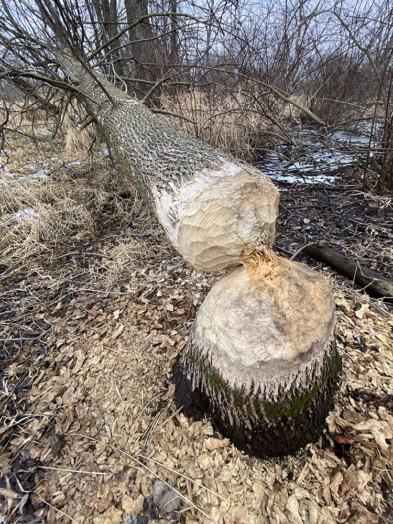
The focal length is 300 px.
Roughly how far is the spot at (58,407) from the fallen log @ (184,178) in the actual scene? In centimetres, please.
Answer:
114.7
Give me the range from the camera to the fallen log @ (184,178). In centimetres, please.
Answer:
119.4
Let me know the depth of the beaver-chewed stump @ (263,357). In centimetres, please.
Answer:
100.1
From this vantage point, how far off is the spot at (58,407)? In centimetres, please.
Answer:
134.9
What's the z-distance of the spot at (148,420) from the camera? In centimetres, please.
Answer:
127.9
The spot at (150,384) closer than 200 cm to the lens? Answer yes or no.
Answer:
Yes
